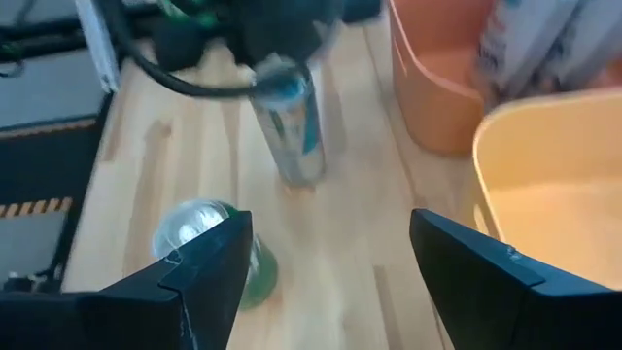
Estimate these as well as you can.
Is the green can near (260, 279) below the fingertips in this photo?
Yes.
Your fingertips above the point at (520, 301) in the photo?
Yes.
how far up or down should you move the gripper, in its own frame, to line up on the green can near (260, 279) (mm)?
Move 113 millimeters down.
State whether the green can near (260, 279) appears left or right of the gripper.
Looks like left.
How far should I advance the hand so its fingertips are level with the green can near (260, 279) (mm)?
About 112 millimeters, forward only.
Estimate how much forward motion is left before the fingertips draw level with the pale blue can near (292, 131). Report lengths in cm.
About 17.4 centimeters along the axis.
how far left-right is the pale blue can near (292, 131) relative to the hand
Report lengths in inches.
Estimate: 1.0 inches left.
